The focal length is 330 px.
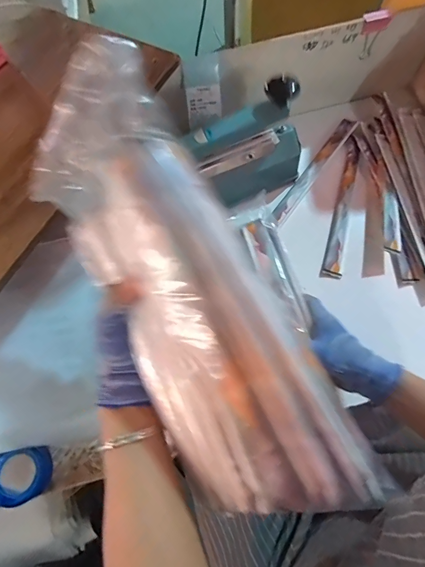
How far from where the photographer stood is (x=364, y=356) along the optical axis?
358 millimetres

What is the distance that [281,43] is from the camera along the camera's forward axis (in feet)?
1.64

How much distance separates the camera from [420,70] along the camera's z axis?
1.958ft

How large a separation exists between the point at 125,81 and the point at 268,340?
0.688 ft

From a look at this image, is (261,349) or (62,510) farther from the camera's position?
(62,510)

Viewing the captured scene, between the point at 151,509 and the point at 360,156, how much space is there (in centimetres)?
58.0

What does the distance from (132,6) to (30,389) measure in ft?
6.40

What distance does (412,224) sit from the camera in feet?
1.67

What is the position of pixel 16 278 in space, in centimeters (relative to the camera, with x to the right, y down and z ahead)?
(-27.2, -0.8, 46.5)

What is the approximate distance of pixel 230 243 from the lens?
0.731 feet

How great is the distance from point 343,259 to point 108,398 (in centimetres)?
39.1

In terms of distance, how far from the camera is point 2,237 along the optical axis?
383mm

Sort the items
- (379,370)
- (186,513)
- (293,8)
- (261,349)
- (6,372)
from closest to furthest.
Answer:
1. (261,349)
2. (186,513)
3. (379,370)
4. (6,372)
5. (293,8)

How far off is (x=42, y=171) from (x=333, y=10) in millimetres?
1410

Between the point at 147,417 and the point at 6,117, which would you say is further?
the point at 6,117

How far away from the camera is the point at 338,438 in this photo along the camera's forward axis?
21.2cm

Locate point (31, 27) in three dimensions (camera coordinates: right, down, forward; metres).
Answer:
(-0.288, -0.406, 0.531)

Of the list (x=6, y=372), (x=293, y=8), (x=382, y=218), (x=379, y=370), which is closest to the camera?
(x=379, y=370)

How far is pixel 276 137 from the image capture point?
497 millimetres

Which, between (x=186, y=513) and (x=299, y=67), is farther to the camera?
(x=299, y=67)

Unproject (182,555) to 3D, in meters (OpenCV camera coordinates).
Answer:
(-0.022, 0.199, 0.244)

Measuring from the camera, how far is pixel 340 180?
0.56 metres

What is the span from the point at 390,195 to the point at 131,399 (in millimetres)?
487
